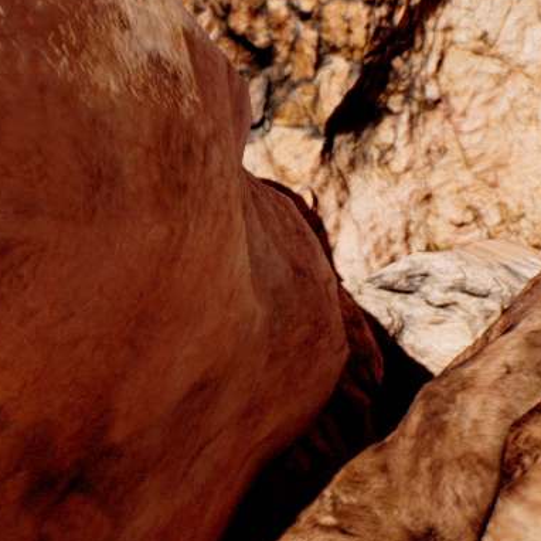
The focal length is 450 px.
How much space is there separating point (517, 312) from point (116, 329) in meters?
8.70

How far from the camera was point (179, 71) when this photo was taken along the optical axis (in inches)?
128

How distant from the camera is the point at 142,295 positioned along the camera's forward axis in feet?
9.41

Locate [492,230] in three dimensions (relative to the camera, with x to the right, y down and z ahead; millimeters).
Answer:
(10597, -1944, 24118)

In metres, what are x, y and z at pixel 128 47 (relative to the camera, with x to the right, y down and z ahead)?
(-0.90, -1.39, 2.75)

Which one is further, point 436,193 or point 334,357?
point 436,193

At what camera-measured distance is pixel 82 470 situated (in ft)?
10.7

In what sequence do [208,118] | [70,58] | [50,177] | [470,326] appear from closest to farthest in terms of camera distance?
1. [50,177]
2. [70,58]
3. [208,118]
4. [470,326]

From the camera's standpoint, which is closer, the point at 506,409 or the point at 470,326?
the point at 506,409

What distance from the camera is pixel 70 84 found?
2118mm

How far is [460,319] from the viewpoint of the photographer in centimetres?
2054

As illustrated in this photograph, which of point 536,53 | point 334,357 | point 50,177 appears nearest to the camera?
point 50,177

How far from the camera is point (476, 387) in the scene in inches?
278

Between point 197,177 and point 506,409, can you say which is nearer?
point 197,177

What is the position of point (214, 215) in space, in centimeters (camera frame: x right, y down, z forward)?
(-45, -42, 346)

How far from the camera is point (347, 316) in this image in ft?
59.2

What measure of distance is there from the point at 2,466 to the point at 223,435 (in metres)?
2.85

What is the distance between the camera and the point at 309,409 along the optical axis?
24.2 ft

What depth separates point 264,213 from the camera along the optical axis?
6702 millimetres

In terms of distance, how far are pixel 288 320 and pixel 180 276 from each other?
10.5 feet

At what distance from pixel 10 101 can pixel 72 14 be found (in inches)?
31.3

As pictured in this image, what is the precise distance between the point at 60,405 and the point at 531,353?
701 centimetres

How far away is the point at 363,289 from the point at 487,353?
42.6ft
